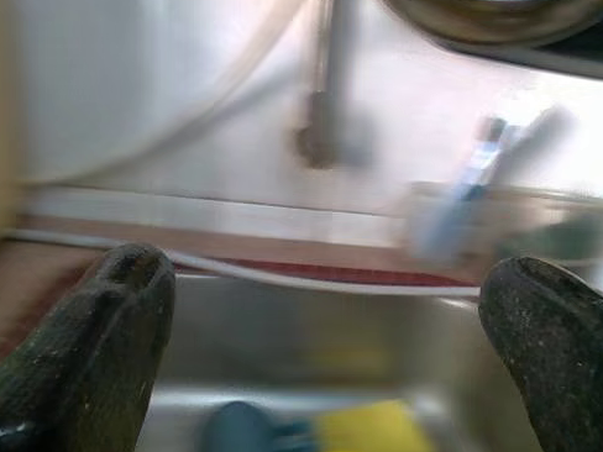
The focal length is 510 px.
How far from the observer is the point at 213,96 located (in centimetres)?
48.8

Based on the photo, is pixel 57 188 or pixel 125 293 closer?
pixel 125 293

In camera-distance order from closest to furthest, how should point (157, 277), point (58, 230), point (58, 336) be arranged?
point (58, 336)
point (157, 277)
point (58, 230)

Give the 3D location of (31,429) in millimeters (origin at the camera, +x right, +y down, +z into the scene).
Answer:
(-30, 22, 54)

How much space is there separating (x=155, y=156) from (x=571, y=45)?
41.5cm

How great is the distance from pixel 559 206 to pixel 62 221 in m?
0.487

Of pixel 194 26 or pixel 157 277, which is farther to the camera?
pixel 194 26

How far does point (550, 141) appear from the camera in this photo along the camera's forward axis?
53.6 centimetres

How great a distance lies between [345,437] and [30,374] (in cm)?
44.5

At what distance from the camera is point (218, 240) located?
0.521 metres

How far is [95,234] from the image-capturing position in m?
0.492

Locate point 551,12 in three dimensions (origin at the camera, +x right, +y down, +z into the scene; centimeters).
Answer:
(21.3, -18.2, 42.7)

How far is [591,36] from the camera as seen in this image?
0.462 metres

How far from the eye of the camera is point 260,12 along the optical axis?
0.469m

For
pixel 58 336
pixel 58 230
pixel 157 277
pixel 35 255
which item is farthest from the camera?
pixel 58 230

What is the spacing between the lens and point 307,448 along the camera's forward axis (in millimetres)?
387

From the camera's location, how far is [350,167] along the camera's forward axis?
529 millimetres

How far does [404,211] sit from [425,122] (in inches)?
3.75

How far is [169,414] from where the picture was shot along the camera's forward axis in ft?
1.535

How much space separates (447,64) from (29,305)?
434 millimetres

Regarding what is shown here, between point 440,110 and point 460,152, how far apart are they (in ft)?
0.169

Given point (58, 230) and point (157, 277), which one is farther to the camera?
point (58, 230)

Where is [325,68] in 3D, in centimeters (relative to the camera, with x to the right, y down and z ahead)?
(2.2, -14.5, 46.0)
